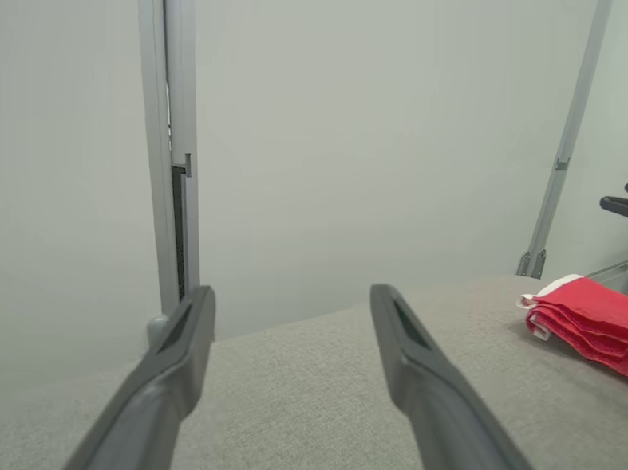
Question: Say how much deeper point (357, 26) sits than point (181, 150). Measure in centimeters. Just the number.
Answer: 9.1

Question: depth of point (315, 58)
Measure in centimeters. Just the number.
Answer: 65.2

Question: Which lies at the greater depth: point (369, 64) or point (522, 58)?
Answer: point (522, 58)

